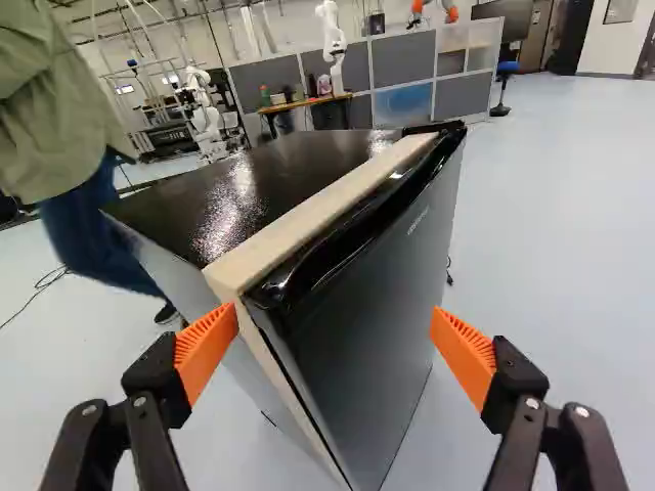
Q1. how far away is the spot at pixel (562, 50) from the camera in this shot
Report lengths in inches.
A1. 217.2

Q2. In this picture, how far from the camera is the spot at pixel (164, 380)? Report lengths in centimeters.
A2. 10.5

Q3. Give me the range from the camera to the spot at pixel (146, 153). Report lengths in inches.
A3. 180.9

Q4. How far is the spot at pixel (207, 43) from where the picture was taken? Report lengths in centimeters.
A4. 520.2

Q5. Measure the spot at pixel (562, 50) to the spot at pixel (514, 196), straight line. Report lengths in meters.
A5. 7.116

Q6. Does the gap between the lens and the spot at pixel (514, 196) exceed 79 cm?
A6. Yes

